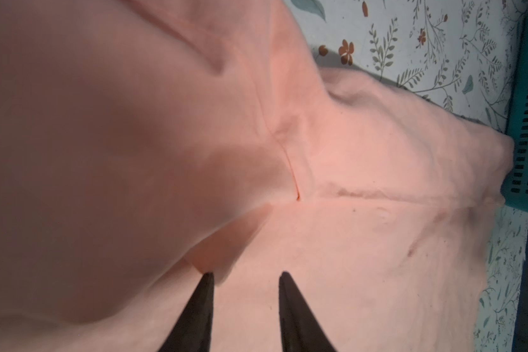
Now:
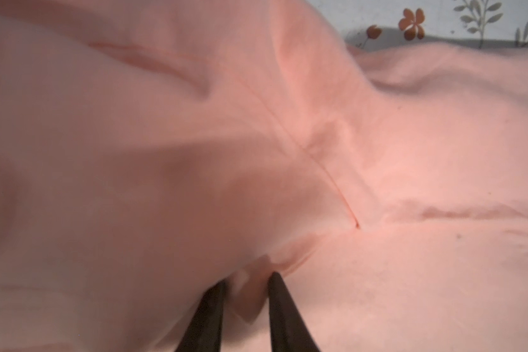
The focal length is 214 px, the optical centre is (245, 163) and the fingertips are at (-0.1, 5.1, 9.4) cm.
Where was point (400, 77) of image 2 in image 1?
[341, 91]
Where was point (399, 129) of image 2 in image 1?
[336, 127]
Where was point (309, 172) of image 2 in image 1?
[274, 153]
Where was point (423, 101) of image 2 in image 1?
[354, 111]
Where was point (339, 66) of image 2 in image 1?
[310, 74]
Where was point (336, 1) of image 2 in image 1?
[302, 17]
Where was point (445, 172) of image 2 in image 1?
[355, 162]
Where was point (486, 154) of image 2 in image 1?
[377, 153]
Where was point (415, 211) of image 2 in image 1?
[334, 190]
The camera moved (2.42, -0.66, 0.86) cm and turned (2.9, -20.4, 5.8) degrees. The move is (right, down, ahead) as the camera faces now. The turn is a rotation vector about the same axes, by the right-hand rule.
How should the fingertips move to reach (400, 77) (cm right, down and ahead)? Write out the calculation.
Same point in image 1: (341, 91)
Lens distortion: small
With the camera's turn undone = (341, 91) rotated by (-2.9, 20.4, -5.8) degrees = (442, 70)
Disparity in x = 442 − 400 = 42 px
Pixels from centre = 442 − 245 = 197 px
Depth = (focal length × move right − pixels from centre × move ahead) / disparity = (214 × 2.42 − 197 × 0.86) / 42 = (517.88 − 169.42) / 42 = 348.46 / 42 = 8.3 cm
Right of the camera ≈ 6.1 cm
Down from the camera ≈ -3.1 cm
From the fingertips = (right, down, depth) − fingertips = (6.1, -3.1, 8.3) − (-0.1, 5.1, 9.4) = (6.2, -8.2, -1.1) cm
Between the fingers? no
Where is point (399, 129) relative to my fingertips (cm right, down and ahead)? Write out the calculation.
Same point in image 1: (336, 127)
Lens distortion: small
With the camera's turn undone = (336, 127) rotated by (-2.9, 20.4, -5.8) degrees = (441, 115)
Disparity in x = 441 − 399 = 42 px
Pixels from centre = 441 − 245 = 196 px
Depth = (focal length × move right − pixels from centre × move ahead) / disparity = (214 × 2.42 − 196 × 0.86) / 42 = (517.88 − 168.56) / 42 = 349.32 / 42 = 8.3 cm
Right of the camera = (x − centre x) × depth / focal length = (399 − 245) × 8.3 / 214 = 6.0 cm
Down from the camera = (y − centre y) × depth / focal length = (129 − 163) × 8.3 / 214 = -1.3 cm
From the fingertips = (right, down, depth) − fingertips = (6.0, -1.3, 8.3) − (-0.1, 5.1, 9.4) = (6.1, -6.4, -1.1) cm
Between the fingers? no
